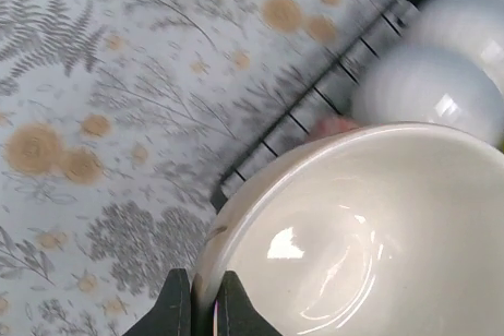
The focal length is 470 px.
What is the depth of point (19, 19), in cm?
41.4
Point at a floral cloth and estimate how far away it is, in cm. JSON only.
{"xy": [4, 220], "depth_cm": 37.9}
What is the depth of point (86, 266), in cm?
38.2
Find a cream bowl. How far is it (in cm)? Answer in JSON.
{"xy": [380, 238], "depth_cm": 18.2}
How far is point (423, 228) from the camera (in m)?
0.172
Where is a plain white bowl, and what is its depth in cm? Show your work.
Location: (424, 85)
Endpoints: (362, 79), (503, 102)
Size in pixels = √((503 − 362)² + (102 − 79)²) = 143 px
Physical size ≈ 9.8 cm
Distance = focal length × physical size ÷ size in pixels = 470 × 9.8 ÷ 143 = 32.2 cm
